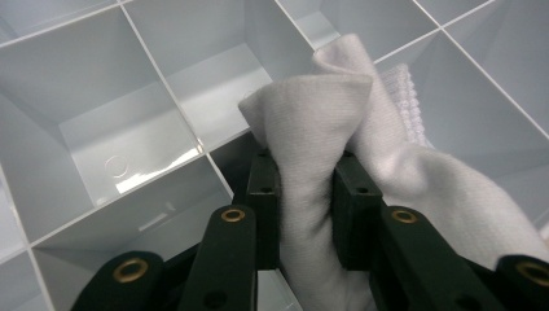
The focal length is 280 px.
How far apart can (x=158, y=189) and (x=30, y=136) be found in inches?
4.31

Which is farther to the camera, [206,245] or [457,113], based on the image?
[457,113]

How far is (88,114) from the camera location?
24.6 centimetres

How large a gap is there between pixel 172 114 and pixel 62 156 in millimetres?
90

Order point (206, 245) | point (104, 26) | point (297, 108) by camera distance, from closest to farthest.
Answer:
point (206, 245) → point (297, 108) → point (104, 26)

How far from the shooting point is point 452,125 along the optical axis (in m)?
0.248

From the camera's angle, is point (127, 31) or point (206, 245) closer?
point (206, 245)

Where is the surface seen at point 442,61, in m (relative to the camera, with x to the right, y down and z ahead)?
(0.137, -0.077, 0.229)

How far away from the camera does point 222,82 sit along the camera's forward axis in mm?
268

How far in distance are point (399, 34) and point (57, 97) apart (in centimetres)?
29.2

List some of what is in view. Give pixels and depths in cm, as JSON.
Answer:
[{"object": "white cloth", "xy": [307, 163], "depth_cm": 9.5}, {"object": "pale blue divided tray", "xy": [123, 122], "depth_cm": 24.7}]

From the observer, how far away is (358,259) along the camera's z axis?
87 millimetres

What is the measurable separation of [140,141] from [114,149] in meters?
0.022

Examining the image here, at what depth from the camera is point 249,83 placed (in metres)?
0.270

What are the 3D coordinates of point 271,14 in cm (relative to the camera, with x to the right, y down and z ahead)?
(-0.3, -11.2, 22.2)

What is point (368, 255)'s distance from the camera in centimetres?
8.6

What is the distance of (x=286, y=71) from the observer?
9.69 inches

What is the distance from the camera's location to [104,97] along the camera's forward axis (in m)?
0.243
